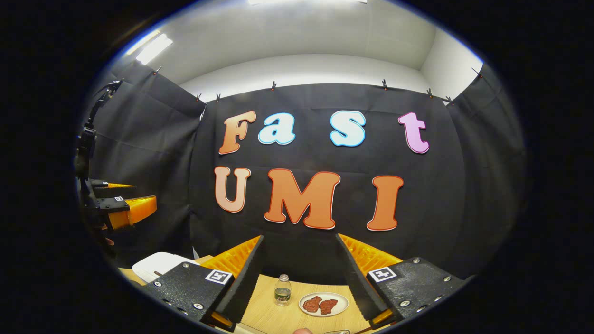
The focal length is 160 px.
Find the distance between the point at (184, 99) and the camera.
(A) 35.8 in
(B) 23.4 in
A
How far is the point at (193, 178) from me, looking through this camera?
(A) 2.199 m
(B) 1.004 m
B
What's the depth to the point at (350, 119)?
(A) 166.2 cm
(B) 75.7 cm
B
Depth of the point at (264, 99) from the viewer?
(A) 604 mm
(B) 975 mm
B
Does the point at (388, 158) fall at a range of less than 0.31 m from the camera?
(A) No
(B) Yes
A
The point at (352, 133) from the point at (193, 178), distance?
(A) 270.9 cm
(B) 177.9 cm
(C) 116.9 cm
C
